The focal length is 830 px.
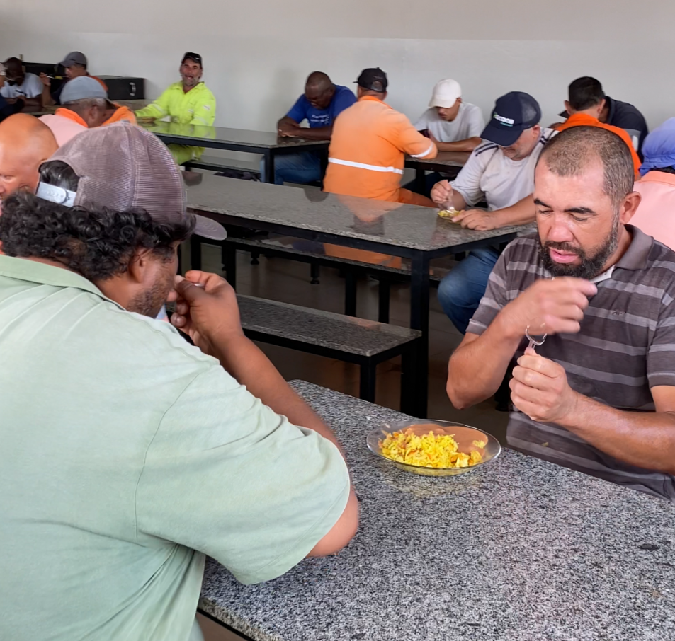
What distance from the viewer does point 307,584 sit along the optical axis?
3.56ft

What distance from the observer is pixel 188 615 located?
1.02 meters

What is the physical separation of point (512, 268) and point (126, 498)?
1.34 m

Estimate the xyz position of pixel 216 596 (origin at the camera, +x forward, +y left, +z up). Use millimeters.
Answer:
(1075, 157, -357)

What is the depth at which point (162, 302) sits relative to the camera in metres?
1.19

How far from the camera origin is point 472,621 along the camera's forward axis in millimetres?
1002

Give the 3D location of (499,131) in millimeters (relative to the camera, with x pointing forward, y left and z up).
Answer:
(3921, -759, 883)

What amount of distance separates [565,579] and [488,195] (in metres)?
3.26

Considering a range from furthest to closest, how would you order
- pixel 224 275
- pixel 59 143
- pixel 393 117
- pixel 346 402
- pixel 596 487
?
pixel 224 275 → pixel 393 117 → pixel 59 143 → pixel 346 402 → pixel 596 487

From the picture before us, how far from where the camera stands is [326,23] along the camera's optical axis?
26.1 ft

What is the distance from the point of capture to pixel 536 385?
1.47 metres

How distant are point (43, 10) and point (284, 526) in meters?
11.5

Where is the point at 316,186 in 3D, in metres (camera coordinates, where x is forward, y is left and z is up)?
(6.66, 0.16, 1.07)

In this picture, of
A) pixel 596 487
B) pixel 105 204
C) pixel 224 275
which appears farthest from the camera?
pixel 224 275

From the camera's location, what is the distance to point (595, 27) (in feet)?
20.7

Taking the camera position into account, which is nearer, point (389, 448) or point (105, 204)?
point (105, 204)

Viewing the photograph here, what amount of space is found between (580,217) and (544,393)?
1.80ft

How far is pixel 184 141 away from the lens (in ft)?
20.2

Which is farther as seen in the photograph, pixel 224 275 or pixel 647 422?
pixel 224 275

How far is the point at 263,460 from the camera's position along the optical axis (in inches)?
36.8

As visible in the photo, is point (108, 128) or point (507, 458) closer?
point (108, 128)

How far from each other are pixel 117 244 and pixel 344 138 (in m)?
3.86

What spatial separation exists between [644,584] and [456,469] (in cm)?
37
